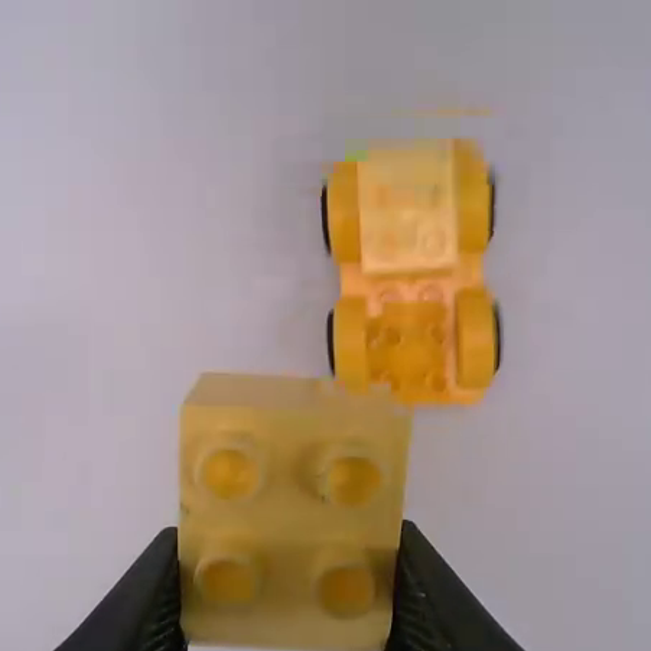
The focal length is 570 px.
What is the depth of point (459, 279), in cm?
19.9
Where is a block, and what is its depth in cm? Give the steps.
Position in the image: (293, 462)
Edge pixels: (280, 647), (298, 379)
Size in pixels = √((298 − 280)² + (647 − 379)²) = 269 px
Physical size ≈ 4.0 cm
Depth = focal length × physical size / size in pixels = 570 × 4.0 / 269 = 8.5 cm
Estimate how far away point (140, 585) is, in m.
0.07
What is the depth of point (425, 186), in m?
0.18
